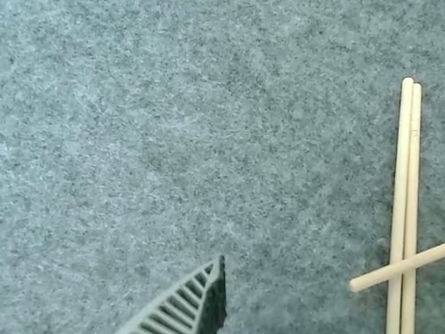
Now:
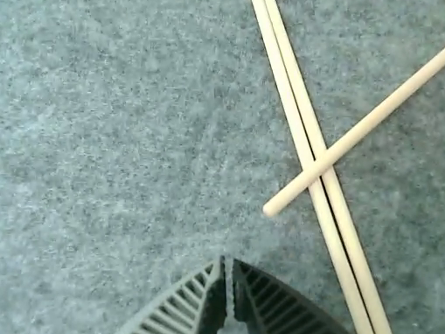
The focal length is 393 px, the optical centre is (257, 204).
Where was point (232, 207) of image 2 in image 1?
[320, 266]
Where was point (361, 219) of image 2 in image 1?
[420, 319]
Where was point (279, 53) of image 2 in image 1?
[407, 149]
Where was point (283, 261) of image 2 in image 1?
[345, 329]
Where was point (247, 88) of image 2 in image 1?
[368, 167]
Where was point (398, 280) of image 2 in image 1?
out of view
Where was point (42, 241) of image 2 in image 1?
[156, 230]
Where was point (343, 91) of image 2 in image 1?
out of view
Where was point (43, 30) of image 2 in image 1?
[215, 41]
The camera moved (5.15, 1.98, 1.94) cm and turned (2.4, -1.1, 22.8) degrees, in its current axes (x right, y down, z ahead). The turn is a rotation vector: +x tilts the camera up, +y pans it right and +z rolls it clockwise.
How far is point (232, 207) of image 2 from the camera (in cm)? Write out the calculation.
Same point in image 1: (320, 266)
Lens distortion: small
With the camera's turn undone = (320, 266) rotated by (-2.4, 1.1, -22.8) degrees = (351, 252)
Disparity in x = 351 - 232 = 119 px
Pixels from centre = 351 - 257 = 94 px
Depth = (focal length * move right - pixels from centre * move ahead) / disparity = (393 * 5.15 - 94 * 1.94) / 119 = (2023.95 - 182.36) / 119 = 1841.59 / 119 = 15.5 cm
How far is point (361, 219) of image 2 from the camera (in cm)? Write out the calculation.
Same point in image 1: (420, 319)
Lens distortion: small
With the camera's turn undone = (420, 319) rotated by (-2.4, 1.1, -22.8) degrees = (466, 262)
Disparity in x = 466 - 361 = 105 px
Pixels from centre = 466 - 257 = 209 px
Depth = (focal length * move right - pixels from centre * move ahead) / disparity = (393 * 5.15 - 209 * 1.94) / 105 = (2023.95 - 405.46) / 105 = 1618.49 / 105 = 15.4 cm
